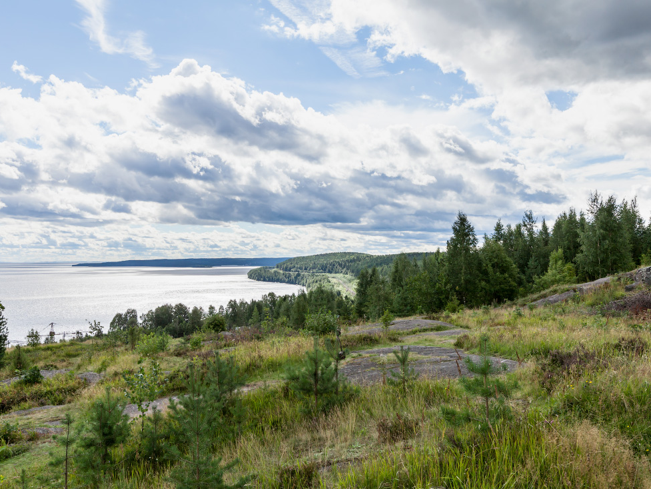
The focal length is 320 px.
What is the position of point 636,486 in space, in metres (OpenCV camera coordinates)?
(2.77, 2.16, 2.84)

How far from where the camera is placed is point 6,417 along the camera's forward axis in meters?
9.13

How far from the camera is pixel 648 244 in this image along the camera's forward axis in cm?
6121

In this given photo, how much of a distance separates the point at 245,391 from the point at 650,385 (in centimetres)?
825

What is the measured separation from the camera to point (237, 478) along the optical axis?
4.04m

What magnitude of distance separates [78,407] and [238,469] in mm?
7976

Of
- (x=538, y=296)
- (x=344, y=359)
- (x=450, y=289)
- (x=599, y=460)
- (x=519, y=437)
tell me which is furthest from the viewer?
(x=450, y=289)

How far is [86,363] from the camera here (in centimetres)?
2067

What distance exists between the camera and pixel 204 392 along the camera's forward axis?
5.87m

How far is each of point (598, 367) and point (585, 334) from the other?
433 cm

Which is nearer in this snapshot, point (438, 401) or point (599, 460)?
point (599, 460)

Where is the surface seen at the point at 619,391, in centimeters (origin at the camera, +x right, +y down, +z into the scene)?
(398, 200, 433)

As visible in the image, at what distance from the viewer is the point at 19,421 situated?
864cm

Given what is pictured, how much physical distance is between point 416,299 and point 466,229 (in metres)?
12.0

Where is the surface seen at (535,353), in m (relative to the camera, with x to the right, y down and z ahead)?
(5.47, 2.86, 8.35)

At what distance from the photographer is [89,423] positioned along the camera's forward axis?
506cm

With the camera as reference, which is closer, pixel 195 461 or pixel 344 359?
pixel 195 461

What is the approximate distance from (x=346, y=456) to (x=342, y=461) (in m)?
0.11

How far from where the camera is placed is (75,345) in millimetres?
41746

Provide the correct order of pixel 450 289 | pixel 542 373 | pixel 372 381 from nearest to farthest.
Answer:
1. pixel 542 373
2. pixel 372 381
3. pixel 450 289

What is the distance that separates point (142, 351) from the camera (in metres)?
18.0

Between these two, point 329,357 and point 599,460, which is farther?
point 329,357

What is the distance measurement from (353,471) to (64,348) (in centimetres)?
4821
